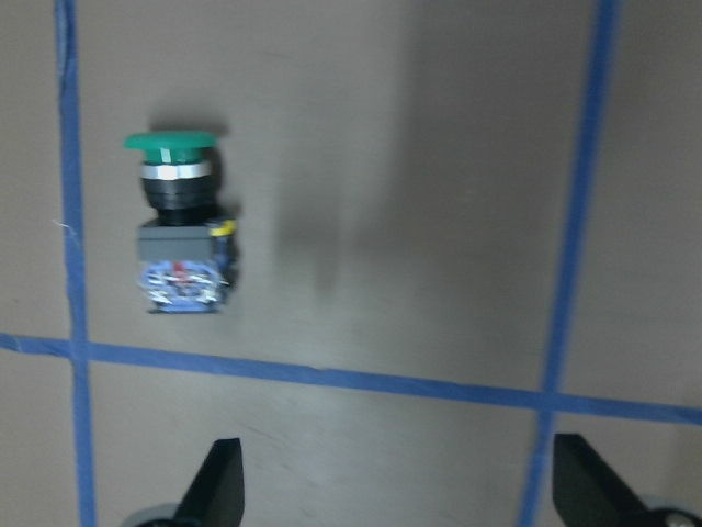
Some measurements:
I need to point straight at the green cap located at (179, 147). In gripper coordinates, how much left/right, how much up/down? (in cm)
Left: 8.5 cm, up: 10.0 cm

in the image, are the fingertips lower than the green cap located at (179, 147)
Yes

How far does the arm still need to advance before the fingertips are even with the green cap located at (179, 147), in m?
0.062 m

